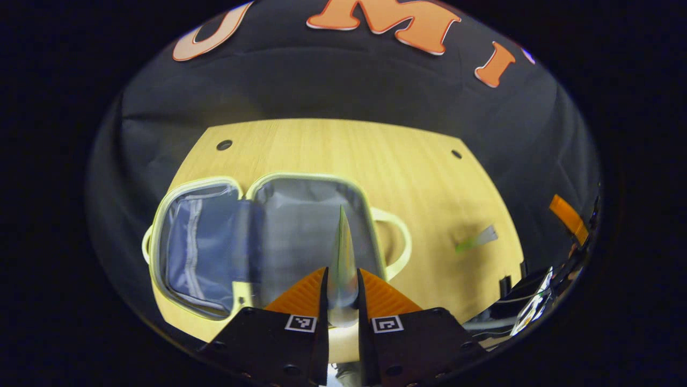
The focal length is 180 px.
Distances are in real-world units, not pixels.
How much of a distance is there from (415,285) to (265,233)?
0.327 metres

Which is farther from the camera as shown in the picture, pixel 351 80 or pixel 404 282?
pixel 351 80

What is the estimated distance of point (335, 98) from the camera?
458 mm

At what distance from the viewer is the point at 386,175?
18.09 inches

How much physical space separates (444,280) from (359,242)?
23.5 centimetres

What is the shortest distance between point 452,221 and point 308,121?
600 millimetres

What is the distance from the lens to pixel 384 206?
1.304 ft

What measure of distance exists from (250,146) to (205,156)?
0.161 meters

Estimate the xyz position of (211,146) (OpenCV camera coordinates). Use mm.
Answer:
(-444, -194, 432)

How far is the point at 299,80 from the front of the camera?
37.2cm

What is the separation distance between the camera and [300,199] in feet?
1.191

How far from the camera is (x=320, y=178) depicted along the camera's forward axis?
0.345 meters

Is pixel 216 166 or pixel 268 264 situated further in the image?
pixel 216 166

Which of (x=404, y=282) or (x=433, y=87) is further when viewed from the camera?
(x=433, y=87)

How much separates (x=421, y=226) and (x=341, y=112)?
47.9cm

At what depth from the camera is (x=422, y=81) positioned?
0.373 meters

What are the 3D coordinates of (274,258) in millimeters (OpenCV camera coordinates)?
(-125, 128, 279)

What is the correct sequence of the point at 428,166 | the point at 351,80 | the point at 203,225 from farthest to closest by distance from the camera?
1. the point at 428,166
2. the point at 351,80
3. the point at 203,225

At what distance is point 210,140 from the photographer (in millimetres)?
447

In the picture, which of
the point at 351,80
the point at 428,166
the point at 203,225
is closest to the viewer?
the point at 203,225

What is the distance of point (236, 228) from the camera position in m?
0.238

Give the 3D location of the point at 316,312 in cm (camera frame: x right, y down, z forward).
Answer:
(-1.5, 7.2, 7.5)

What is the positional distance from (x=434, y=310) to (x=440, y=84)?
2.084ft
